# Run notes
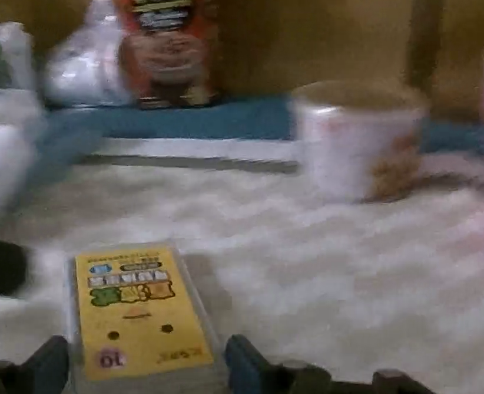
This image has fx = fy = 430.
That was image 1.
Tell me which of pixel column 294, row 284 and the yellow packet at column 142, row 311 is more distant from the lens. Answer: Pixel column 294, row 284.
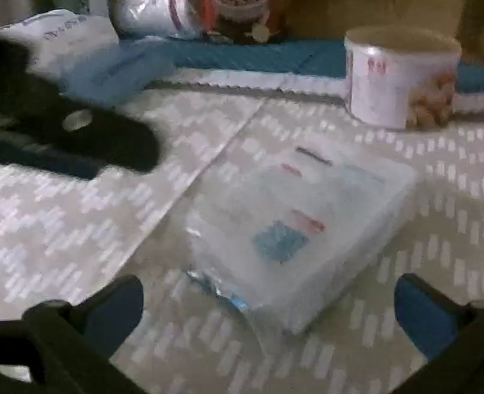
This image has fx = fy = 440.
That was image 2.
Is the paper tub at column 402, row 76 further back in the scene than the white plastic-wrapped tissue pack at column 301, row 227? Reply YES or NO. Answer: YES.
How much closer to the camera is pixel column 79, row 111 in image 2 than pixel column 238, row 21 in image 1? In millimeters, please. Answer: 391 mm.
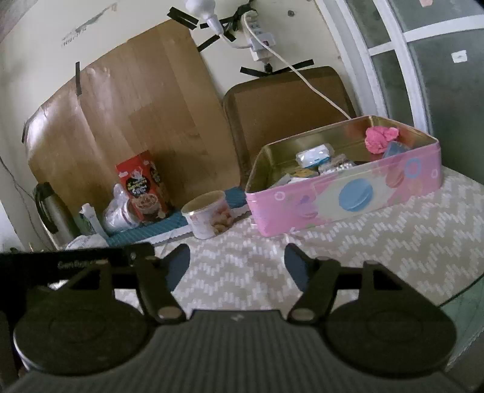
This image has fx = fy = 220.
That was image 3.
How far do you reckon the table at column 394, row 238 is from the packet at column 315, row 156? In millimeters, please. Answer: 239 mm.
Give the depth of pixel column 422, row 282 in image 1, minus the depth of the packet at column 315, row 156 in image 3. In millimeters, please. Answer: -220 mm.
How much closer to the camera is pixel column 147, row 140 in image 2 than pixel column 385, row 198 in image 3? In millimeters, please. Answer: 126 mm.
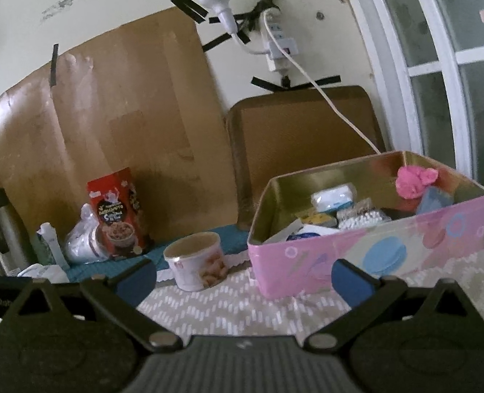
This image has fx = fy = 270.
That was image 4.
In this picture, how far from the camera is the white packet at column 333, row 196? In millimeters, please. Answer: 397 mm.
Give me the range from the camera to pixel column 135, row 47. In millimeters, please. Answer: 523 mm.
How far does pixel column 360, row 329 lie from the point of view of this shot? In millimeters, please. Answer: 58 mm.
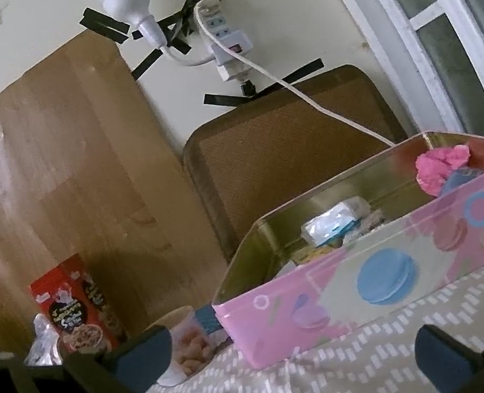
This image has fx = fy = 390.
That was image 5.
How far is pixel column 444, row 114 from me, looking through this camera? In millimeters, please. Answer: 610 mm.
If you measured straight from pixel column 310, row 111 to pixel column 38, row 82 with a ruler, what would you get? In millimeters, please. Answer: 497 mm.
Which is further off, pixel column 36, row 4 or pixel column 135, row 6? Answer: Pixel column 36, row 4.
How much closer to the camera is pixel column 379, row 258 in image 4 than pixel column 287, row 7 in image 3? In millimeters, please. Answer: 245 mm.
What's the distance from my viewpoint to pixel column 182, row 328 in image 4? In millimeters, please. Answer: 264 mm.
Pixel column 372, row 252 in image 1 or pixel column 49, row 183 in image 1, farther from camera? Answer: Pixel column 49, row 183 in image 1.
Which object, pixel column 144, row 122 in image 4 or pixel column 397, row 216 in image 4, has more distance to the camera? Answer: Pixel column 144, row 122 in image 4.
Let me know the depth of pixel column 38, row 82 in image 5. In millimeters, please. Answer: 630 mm.
